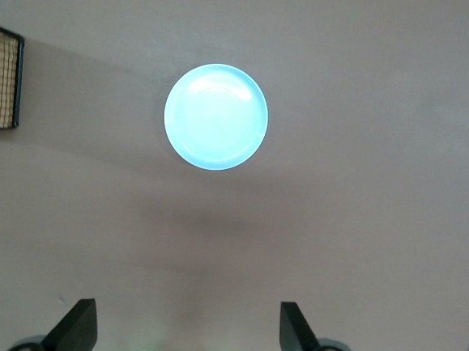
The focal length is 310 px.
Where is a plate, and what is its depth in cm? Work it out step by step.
Location: (215, 107)
Edges: (216, 64), (216, 169)
Size in pixels = 169 - 64 = 105 px
True size ≈ 18.6 cm
Depth = focal length · true size / size in pixels = 310 · 18.6 / 105 = 54.9 cm
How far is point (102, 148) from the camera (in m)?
0.584
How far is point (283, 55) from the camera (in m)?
0.548
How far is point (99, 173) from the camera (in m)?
0.597
